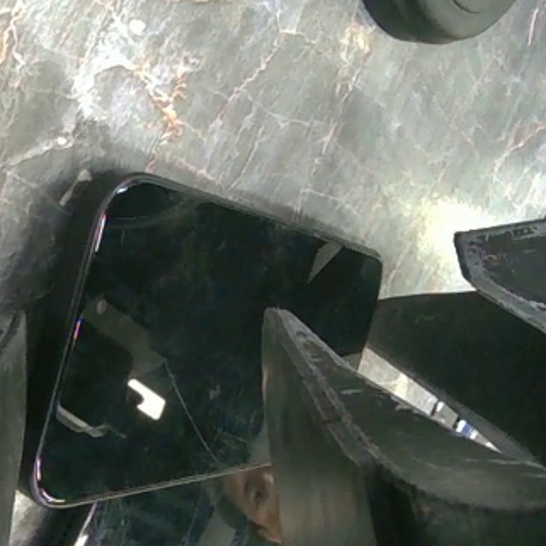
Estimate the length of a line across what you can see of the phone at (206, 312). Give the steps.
Actual size ~ 7.4 cm
Endpoints: (148, 489), (241, 208)
Apparent size = sqrt((241 - 148)**2 + (489 - 208)**2) = 296 px
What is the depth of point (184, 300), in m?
0.17
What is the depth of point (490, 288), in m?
0.18
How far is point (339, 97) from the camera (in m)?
0.21
